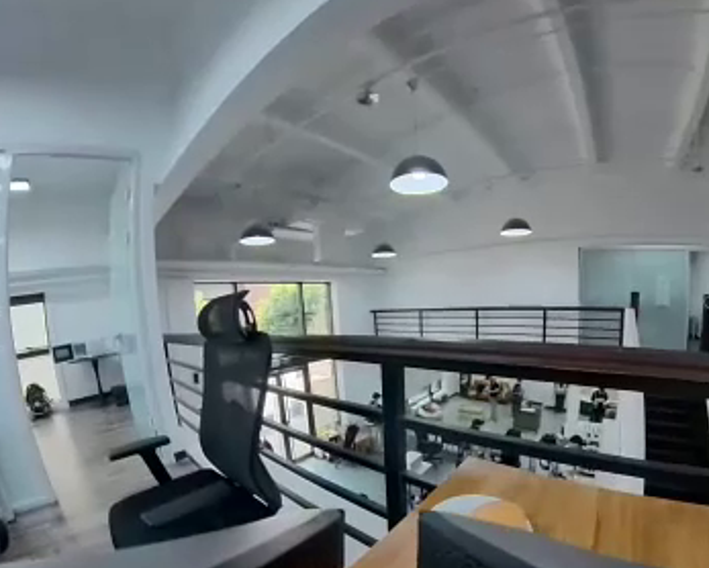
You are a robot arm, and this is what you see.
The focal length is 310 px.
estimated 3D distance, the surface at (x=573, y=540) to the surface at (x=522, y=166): 6.0 m
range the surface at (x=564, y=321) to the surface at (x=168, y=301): 7.2 m
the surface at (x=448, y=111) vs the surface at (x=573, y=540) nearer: the surface at (x=573, y=540)
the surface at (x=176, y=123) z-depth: 2.1 m
